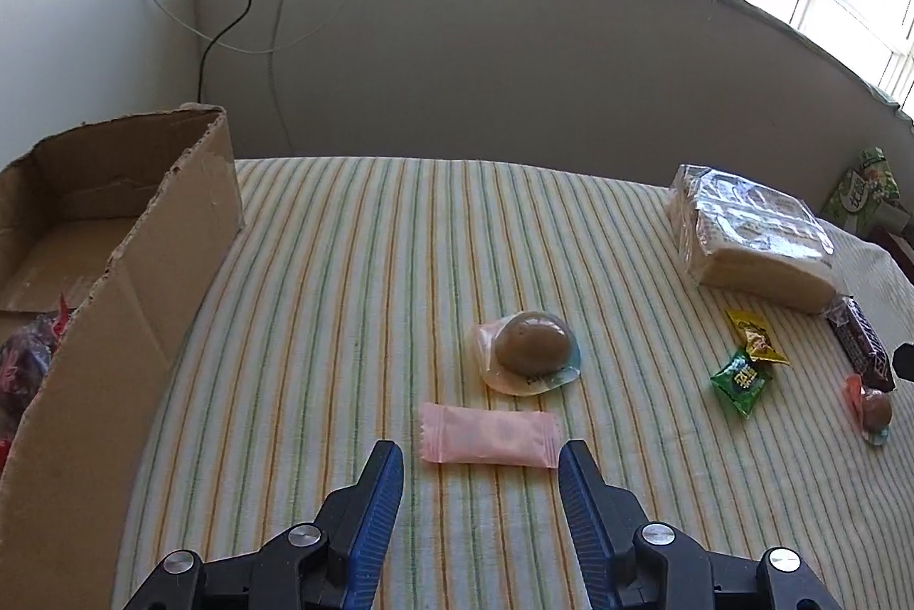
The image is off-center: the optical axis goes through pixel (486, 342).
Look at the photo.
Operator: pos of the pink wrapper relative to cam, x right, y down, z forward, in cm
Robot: (0.3, 3.7, 14.0)
